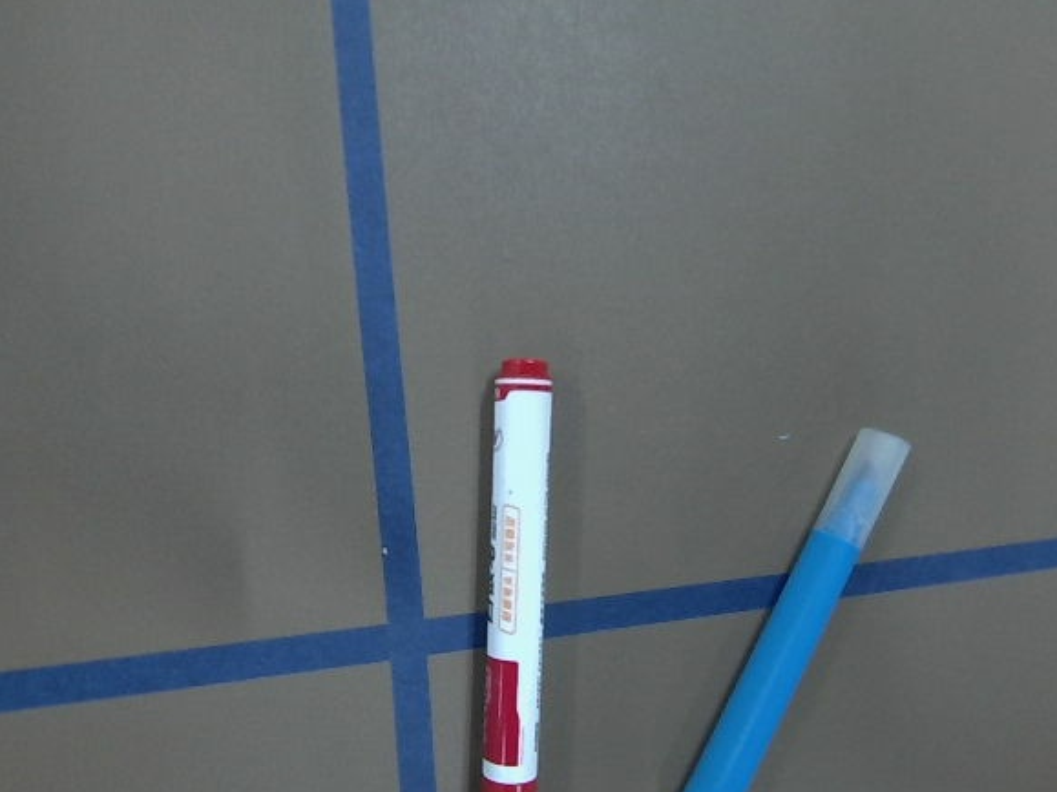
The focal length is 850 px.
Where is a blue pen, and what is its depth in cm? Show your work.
Location: (758, 703)
Edges: (765, 627), (813, 649)
Apparent size = √((813 - 765)² + (649 - 627)²) = 53 px
Real size ≈ 1.5 cm
Depth = focal length × real size / apparent size = 850 × 1.5 / 53 = 24.1 cm
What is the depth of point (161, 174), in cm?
21.5
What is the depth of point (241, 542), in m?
0.221
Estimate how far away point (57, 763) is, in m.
0.210
